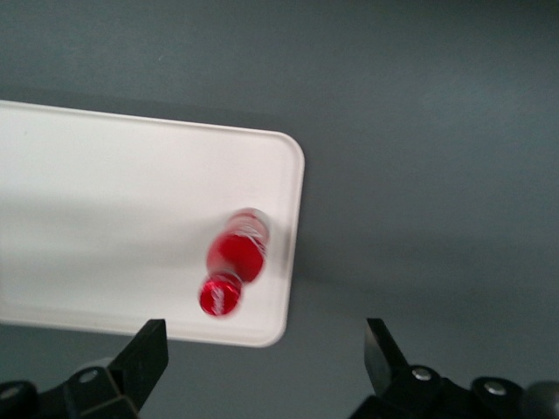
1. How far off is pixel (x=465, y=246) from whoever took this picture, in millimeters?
416 mm
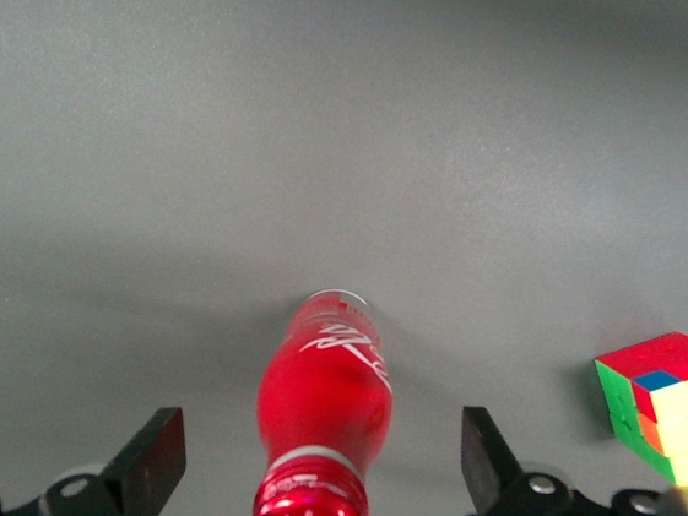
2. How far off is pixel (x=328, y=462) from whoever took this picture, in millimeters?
120 mm
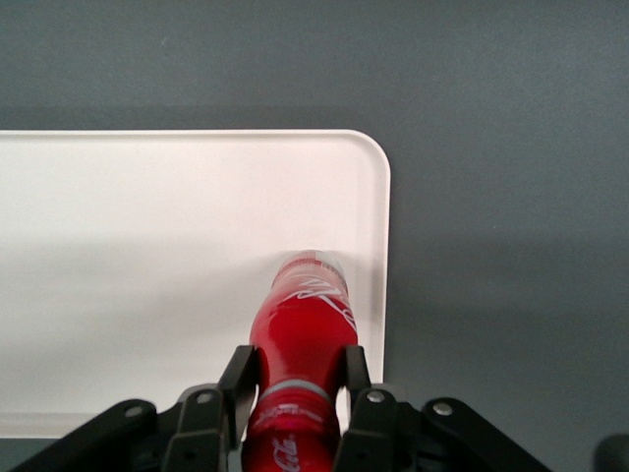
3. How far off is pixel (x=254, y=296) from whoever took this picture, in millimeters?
318 mm
